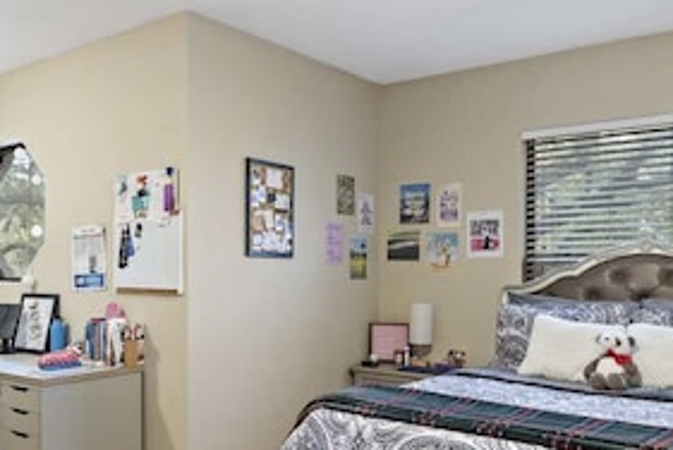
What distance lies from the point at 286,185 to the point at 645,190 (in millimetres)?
1893

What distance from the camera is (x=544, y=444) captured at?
86.8 inches

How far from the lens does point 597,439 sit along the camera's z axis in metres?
2.19

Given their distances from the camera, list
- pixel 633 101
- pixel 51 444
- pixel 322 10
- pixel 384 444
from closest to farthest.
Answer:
1. pixel 384 444
2. pixel 51 444
3. pixel 322 10
4. pixel 633 101

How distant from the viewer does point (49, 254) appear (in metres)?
3.96

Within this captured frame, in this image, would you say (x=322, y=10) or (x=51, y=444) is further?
(x=322, y=10)

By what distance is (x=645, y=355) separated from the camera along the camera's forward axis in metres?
3.37

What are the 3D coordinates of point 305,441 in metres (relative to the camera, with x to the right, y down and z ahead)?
(-0.12, 0.79, 2.57)

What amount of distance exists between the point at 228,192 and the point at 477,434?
1.83m

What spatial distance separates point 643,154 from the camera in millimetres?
4131

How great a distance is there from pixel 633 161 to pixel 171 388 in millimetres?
2722

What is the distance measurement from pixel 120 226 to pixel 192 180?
52 centimetres

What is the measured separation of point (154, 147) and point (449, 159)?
196 centimetres

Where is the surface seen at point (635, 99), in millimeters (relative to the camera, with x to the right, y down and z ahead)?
(1527, -642, 4127)

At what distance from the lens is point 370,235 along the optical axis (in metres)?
4.79

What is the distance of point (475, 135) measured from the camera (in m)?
4.57

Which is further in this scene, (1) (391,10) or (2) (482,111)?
(2) (482,111)

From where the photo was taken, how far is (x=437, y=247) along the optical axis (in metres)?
4.66

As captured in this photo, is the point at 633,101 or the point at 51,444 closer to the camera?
the point at 51,444

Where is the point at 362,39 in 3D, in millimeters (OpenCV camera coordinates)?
(110, -979, 3968)

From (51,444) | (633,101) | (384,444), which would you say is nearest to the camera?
(384,444)

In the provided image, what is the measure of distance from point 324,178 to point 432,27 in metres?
1.04

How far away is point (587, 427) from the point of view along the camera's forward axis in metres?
2.35
